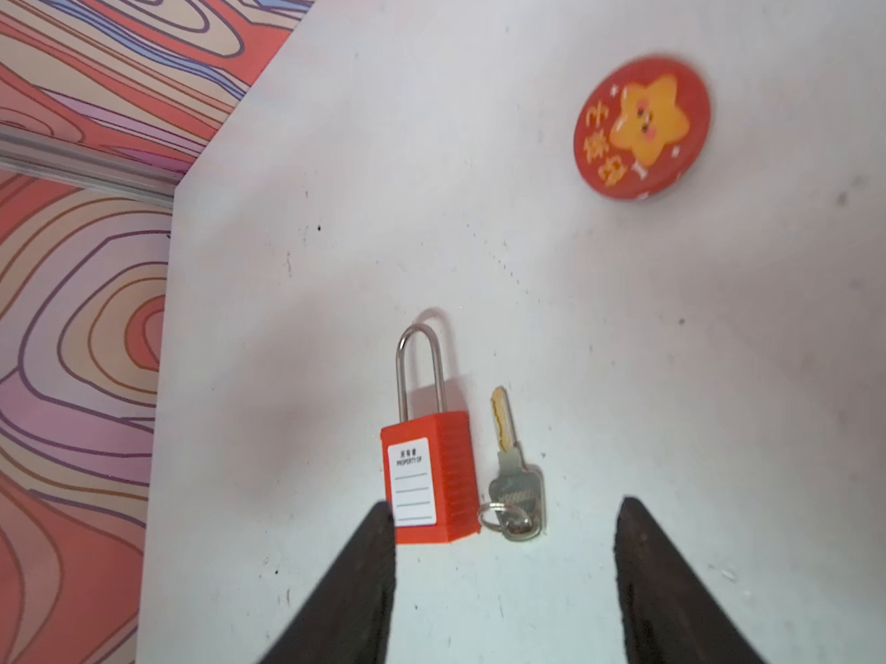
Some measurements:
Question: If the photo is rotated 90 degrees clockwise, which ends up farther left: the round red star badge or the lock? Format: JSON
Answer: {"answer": "the lock"}

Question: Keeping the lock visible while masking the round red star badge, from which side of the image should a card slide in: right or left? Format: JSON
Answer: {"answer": "right"}

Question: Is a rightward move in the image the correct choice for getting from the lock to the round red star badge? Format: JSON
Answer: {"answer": "yes"}

